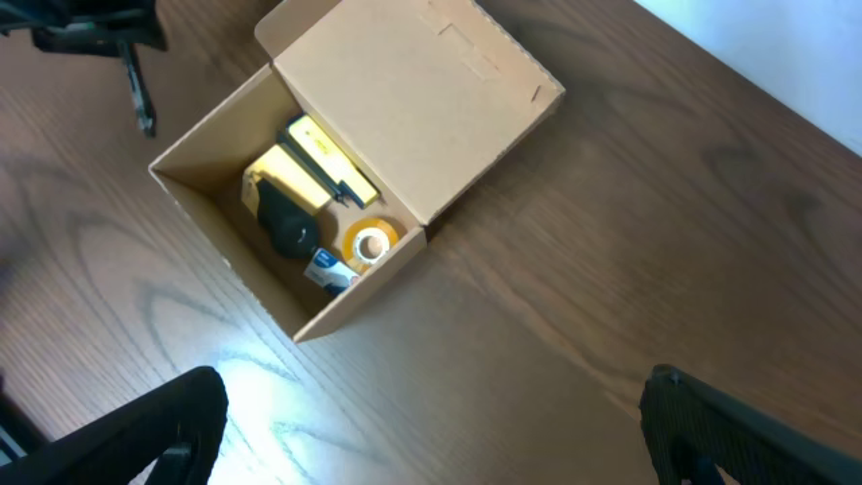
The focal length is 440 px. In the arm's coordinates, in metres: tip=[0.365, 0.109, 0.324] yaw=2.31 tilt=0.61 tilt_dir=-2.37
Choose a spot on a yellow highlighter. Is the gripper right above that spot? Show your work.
Yellow highlighter: pixel (306, 134)
Where the gripper would land: (435, 340)
Error right in the image ~ -0.125 m
Error up in the image ~ 0.194 m
Image right, in the arm's axes = (cos(yaw), sin(yaw)) = (cos(2.31), sin(2.31)) = (-0.674, 0.739)
Image up, in the arm's axes = (-sin(yaw), cos(yaw)) = (-0.739, -0.674)
Move = error right * image right + error up * image up = -0.125 * (-0.674, 0.739) + 0.194 * (-0.739, -0.674) = (-0.059, -0.223) m
Target = tip + move = (0.365, 0.109) + (-0.059, -0.223) = (0.306, -0.114) m
Distance to move = sqrt((-0.059)**2 + (-0.223)**2) = 0.231 m
Lined up (within 0.02 m)? 0.231 >= 0.02, so no
